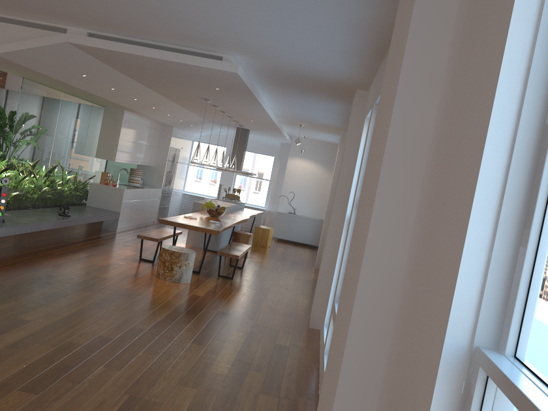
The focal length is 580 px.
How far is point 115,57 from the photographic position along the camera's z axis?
246 inches

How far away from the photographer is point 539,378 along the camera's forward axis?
94 cm

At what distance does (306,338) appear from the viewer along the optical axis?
602 cm

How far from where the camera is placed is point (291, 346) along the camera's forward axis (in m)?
5.63

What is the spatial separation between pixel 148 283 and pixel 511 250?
6405 millimetres

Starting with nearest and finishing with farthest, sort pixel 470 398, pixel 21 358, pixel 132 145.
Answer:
1. pixel 470 398
2. pixel 21 358
3. pixel 132 145

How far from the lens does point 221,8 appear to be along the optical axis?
4.18 metres

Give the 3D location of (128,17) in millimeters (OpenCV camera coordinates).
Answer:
(-1284, -1652, 5057)

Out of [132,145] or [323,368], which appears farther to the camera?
[132,145]

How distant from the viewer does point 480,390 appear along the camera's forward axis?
1071 mm

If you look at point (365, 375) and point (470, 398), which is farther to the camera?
point (365, 375)

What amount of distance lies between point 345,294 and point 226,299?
16.6ft

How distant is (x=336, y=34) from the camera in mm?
4276

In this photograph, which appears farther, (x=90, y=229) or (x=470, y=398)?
(x=90, y=229)

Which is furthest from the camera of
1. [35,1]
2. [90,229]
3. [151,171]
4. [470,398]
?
[151,171]

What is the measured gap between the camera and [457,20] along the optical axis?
1.65 m

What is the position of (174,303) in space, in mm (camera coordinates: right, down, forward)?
(-1100, 1078, 6416)

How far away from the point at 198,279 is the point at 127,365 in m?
3.64

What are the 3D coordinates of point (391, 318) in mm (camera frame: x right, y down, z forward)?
(351, 335, 1734)

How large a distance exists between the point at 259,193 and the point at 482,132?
14.7m

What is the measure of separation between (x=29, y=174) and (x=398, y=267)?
7.98 metres

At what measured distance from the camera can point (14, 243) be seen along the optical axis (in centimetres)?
779

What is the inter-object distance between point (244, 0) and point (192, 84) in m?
3.50
